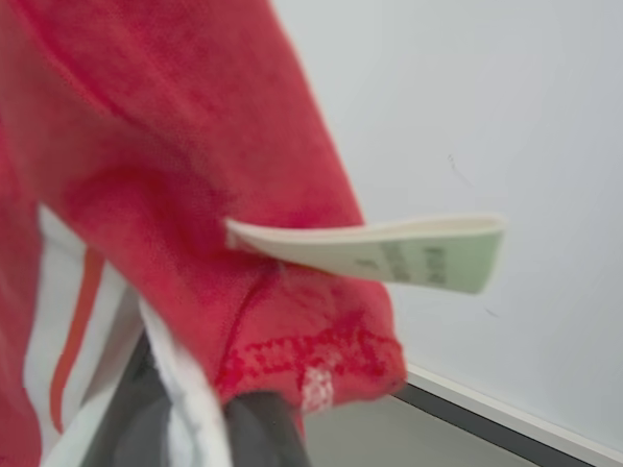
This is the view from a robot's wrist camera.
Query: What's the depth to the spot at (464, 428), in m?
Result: 0.729 m or so.
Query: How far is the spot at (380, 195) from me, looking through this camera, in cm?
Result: 68.2 cm.
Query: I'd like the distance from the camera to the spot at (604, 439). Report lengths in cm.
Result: It's roughly 64.2 cm from the lens.
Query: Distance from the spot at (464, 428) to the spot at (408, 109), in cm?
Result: Close to 43.6 cm.
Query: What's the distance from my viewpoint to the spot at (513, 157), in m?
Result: Around 0.575 m.
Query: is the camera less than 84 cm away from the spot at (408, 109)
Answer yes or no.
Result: Yes.
